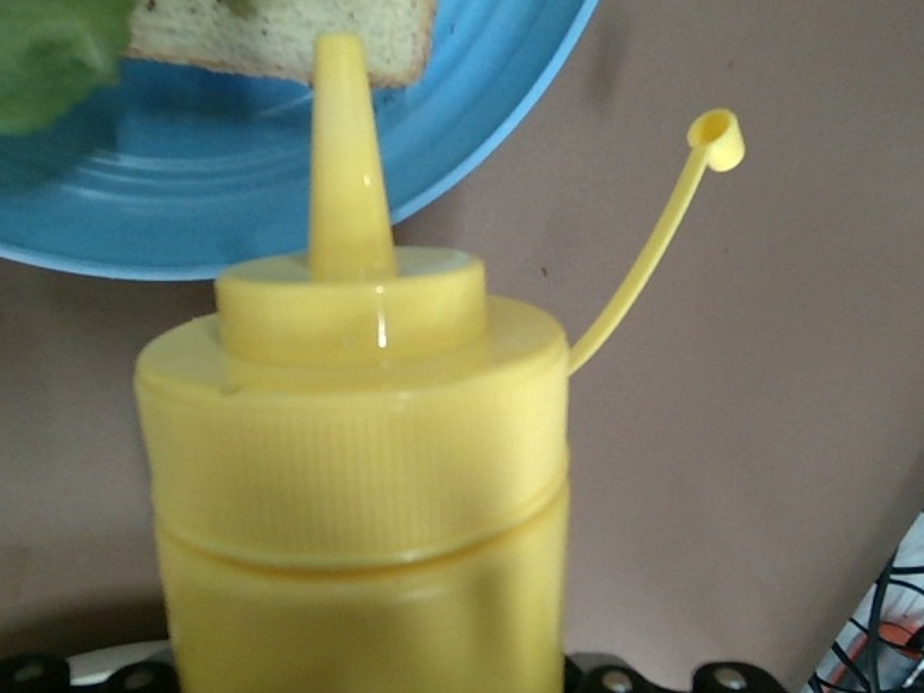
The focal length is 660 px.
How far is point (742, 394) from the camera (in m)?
0.283
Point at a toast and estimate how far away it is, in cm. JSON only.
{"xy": [240, 19], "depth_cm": 13.9}
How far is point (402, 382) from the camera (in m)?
0.065
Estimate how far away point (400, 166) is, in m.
0.166
